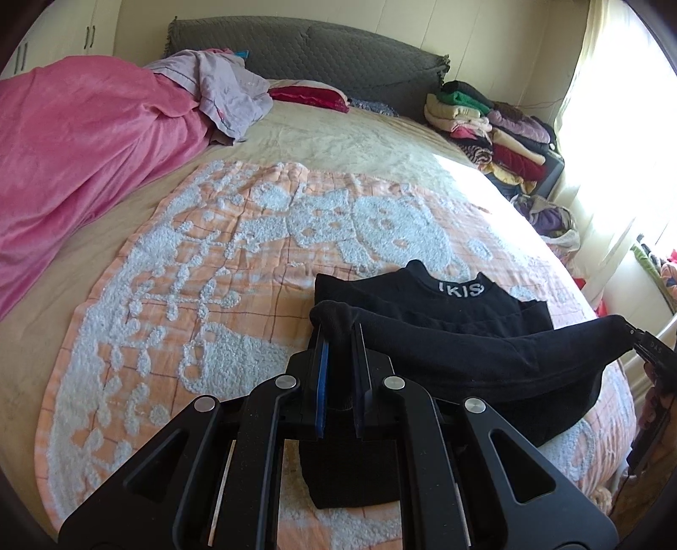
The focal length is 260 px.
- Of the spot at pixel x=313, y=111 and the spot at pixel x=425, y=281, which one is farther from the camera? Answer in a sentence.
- The spot at pixel x=313, y=111 sits farther back.
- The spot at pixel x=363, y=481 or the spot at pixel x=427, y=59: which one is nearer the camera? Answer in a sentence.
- The spot at pixel x=363, y=481 is in front.
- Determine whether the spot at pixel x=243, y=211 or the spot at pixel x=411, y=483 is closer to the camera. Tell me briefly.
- Looks like the spot at pixel x=411, y=483.
